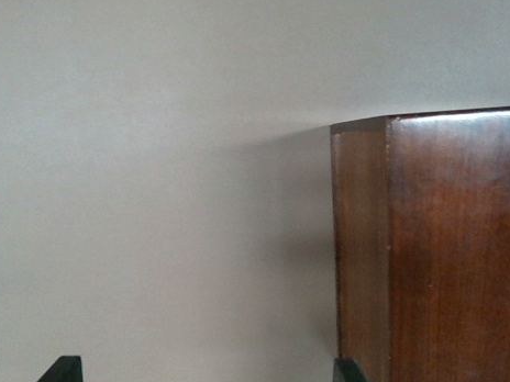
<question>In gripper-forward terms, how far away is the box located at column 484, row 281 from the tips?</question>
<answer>Still 0.214 meters.</answer>
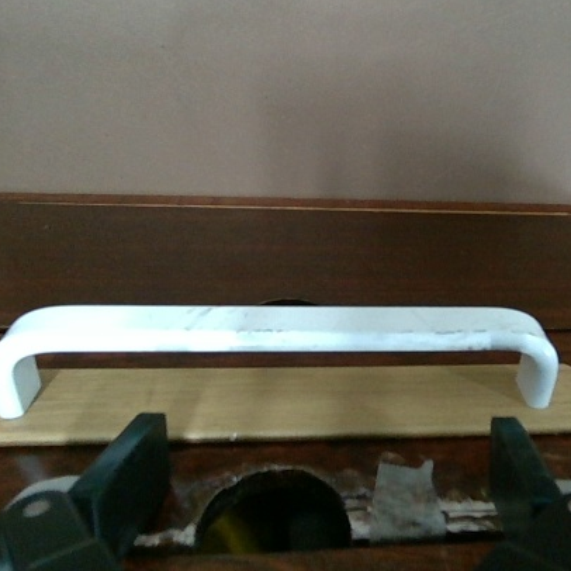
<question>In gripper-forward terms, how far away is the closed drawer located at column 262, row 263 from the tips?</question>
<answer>Still 0.090 meters.</answer>
